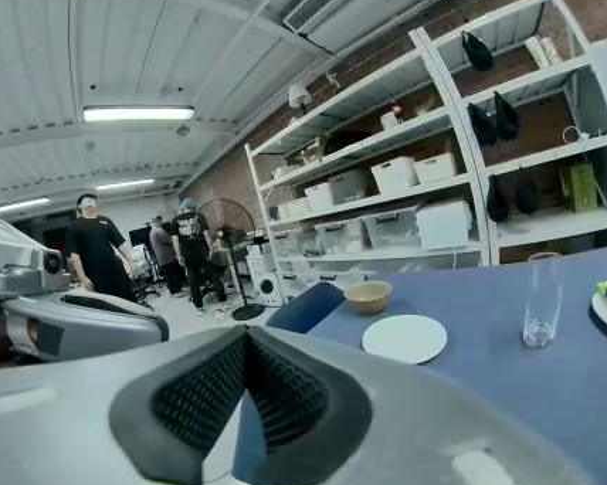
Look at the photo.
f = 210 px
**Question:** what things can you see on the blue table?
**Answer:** a bowl, white plates, a clear glass and something green

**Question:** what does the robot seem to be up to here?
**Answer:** it looks like it's getting ready to handle some tableware, though its gripper isn't holding anything yet.

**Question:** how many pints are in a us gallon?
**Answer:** 8 pints

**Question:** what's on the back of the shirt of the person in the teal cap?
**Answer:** a white printed design

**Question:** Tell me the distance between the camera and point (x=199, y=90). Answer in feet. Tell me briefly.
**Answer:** Depth: 6.2 ft.

